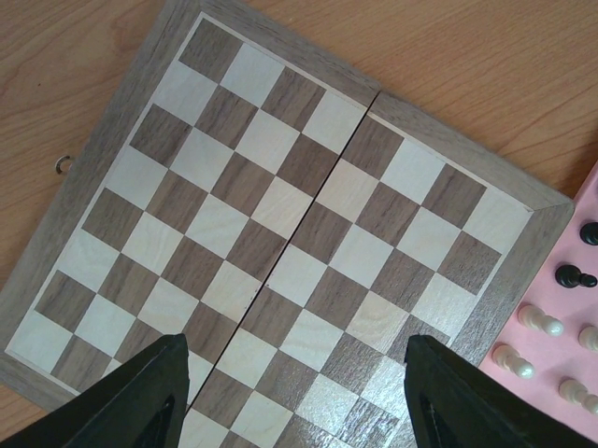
farther of the board seen at (281, 215) and the surface at (112, 427): The board seen at (281, 215)
point-to-point distance the surface at (225, 356)–the surface at (110, 93): 0.195 m
direct distance the surface at (62, 268)–the board seen at (281, 215): 0.145 m
the surface at (110, 93) camera distance: 0.253 m
estimated 3D distance, the surface at (112, 427) to the surface at (511, 124): 0.279 m
